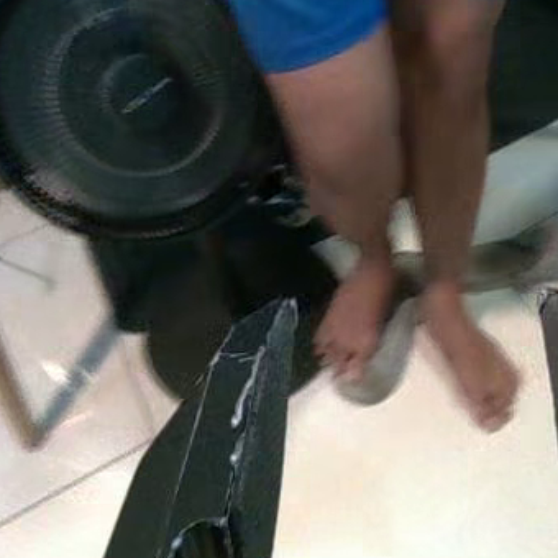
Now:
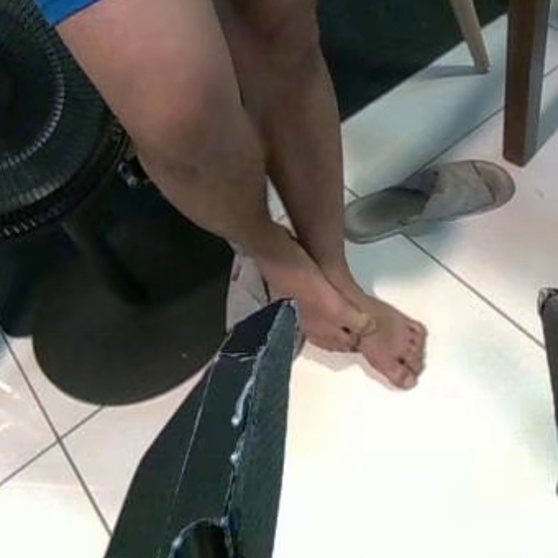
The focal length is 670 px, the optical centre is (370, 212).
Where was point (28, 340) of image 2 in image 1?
[141, 336]
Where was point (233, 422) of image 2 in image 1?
on the gripper
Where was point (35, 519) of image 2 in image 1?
hidden
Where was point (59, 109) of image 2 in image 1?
[215, 126]
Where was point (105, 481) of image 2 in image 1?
hidden
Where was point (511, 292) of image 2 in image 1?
out of view
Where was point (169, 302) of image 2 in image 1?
hidden
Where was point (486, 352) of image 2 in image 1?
out of view
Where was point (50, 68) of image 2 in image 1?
[213, 88]
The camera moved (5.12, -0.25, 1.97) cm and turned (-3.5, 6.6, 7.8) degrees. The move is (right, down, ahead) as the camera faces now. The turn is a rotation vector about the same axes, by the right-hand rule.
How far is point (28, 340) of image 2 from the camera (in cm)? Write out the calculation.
In image 1: (141, 336)
Lens distortion: small
Without the rotation = (141, 336) rotated by (3.5, -6.6, -7.8) degrees = (71, 335)
Disparity in x = 71 − 28 = 43 px
Pixels from centre = 71 − 370 = -299 px
Depth = (focal length × move right − pixels from centre × move ahead) ÷ disparity = (670 × 5.12 − (-299) × 1.97) ÷ 43 = (3430.4 − (-589.03)) ÷ 43 = 4019.43 ÷ 43 = 93.5 cm
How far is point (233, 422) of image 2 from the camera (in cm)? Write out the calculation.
In image 1: it moves with the camera, so can't triangulate
Depth by eye ≈ 8.1 cm
